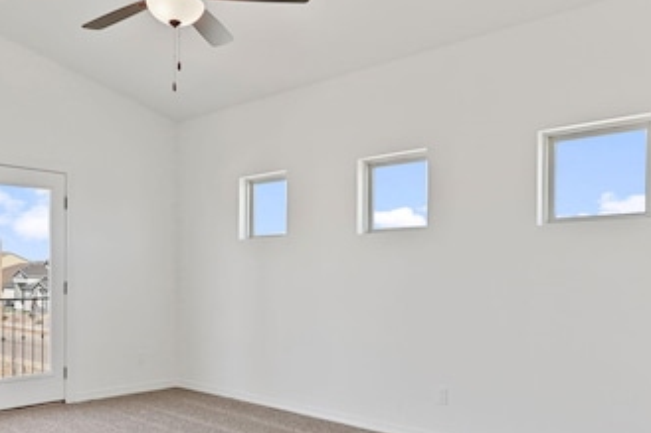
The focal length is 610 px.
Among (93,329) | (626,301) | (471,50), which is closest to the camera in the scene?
(626,301)

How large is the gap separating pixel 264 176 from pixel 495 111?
2.21m

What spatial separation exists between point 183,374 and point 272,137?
8.65 feet

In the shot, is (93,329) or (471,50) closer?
(471,50)

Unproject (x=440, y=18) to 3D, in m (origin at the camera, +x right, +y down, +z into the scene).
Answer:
(0.72, -1.28, 4.28)

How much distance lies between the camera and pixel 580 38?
405 centimetres

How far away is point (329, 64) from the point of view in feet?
16.4

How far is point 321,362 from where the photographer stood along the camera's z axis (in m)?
5.10

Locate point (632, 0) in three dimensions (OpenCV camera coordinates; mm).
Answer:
(1716, -1209, 3876)

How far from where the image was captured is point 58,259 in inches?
210

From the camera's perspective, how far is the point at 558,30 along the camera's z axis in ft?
13.6

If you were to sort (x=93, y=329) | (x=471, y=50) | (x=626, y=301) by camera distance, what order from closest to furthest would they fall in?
(x=626, y=301) → (x=471, y=50) → (x=93, y=329)

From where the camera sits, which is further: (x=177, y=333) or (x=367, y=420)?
(x=177, y=333)

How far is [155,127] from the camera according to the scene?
628 cm

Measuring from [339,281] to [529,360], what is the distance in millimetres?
1589

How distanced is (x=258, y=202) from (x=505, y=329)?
8.73 feet

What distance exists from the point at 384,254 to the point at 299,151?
1263 mm

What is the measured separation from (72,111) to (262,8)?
7.61ft

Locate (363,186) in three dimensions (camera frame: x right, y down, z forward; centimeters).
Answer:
(28, -22, 502)

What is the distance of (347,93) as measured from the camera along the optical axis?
5.12 metres

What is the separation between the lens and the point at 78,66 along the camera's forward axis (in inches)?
215

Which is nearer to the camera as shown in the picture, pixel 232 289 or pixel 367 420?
pixel 367 420

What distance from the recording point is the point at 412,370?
4.56m
